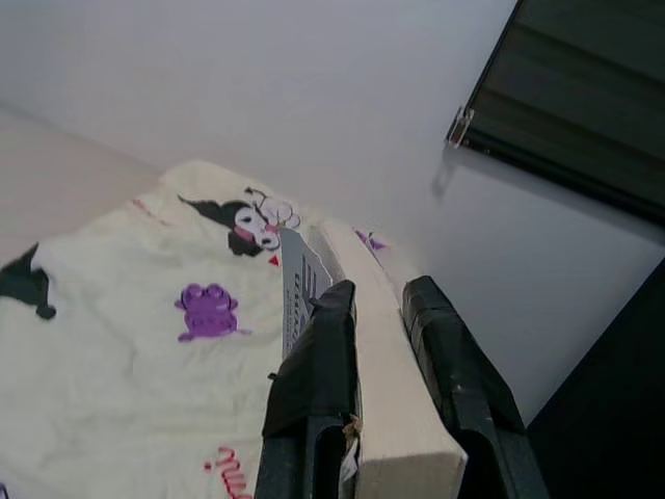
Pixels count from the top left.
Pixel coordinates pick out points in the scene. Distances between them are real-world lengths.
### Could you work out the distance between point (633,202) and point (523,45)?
Looks like 39.7 centimeters.

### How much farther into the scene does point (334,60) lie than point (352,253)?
Point (334,60) sits 73.1 centimeters further back.

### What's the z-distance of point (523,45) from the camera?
That's 82.7 centimeters.

